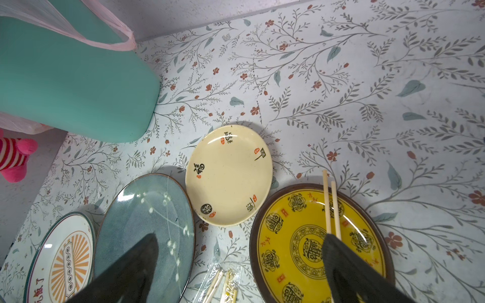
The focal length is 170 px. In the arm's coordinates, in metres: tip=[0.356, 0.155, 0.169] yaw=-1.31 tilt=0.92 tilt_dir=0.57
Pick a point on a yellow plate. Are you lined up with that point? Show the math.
Yellow plate: at (276, 236)
Spot straight below the gripper: (284, 234)
Gap right in the picture: about -0.010 m
Gap up in the picture: about -0.003 m
Picture right, in the arm's axes = (cos(yaw), sin(yaw)) = (cos(-1.31), sin(-1.31)) = (0.258, -0.966)
Picture up, in the arm's axes = (-sin(yaw), cos(yaw)) = (0.966, 0.258)
Move = gap right * picture right + gap up * picture up = -0.010 * (0.258, -0.966) + (-0.003) * (0.966, 0.258) = (-0.005, 0.009) m
New position = tip + move = (0.356, 0.155) + (-0.005, 0.009) = (0.351, 0.164) m
Distance to move = sqrt((-0.005)^2 + 0.009^2) = 0.010 m
Lined up (within 0.02 m)? 0.010 < 0.02, so yes
